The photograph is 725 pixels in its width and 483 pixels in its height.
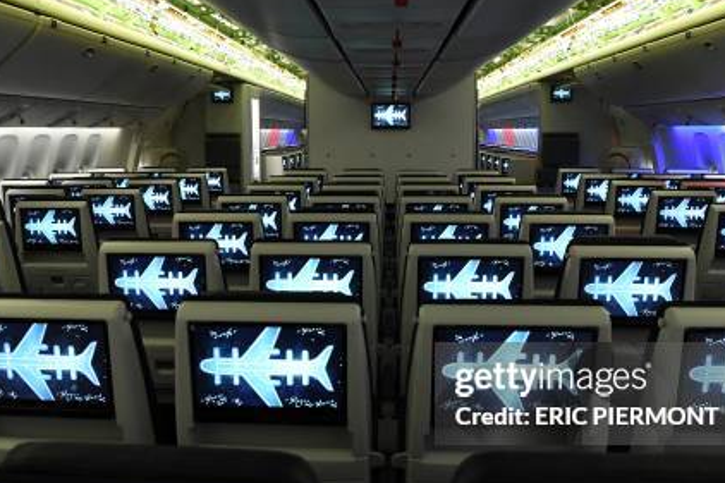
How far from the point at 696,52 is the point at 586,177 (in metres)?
2.57

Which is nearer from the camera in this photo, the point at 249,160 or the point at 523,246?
the point at 523,246

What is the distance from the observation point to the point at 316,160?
2174 centimetres

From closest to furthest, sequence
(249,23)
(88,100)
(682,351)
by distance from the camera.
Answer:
1. (682,351)
2. (249,23)
3. (88,100)

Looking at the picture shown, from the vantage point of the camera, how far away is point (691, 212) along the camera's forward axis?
9698 millimetres

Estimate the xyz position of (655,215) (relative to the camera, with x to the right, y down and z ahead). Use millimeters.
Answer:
(3336, -290, 9630)

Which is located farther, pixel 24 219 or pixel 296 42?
pixel 296 42

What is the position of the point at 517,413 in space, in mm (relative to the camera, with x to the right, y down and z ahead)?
(628, 694, 3363)

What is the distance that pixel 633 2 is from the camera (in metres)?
15.2

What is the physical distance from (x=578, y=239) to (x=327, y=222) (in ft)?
8.46

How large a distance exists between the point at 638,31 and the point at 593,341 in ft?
45.2

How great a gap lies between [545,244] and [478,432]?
13.3 ft

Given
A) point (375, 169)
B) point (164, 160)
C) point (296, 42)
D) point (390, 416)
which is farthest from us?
point (164, 160)

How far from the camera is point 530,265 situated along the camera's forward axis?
499 centimetres

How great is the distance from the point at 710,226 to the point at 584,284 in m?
3.25

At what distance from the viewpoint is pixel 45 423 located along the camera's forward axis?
3530 mm

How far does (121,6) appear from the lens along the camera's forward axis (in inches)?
539

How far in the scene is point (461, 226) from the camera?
711cm

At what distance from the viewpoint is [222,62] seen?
74.8ft

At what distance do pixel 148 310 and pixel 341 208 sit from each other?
3.97m

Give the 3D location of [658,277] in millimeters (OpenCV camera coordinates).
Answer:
(1771, 218, 5037)

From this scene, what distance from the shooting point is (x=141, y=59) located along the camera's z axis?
16023 mm

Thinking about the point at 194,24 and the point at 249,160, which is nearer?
the point at 194,24
